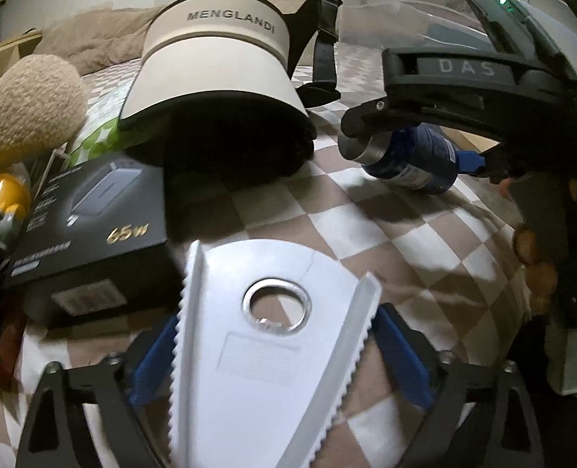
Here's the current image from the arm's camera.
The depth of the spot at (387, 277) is 13.3 centimetres.
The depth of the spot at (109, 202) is 9.8 centimetres.
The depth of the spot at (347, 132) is 14.4 centimetres.
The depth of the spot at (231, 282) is 11.9 centimetres.
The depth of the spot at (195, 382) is 8.7 centimetres.
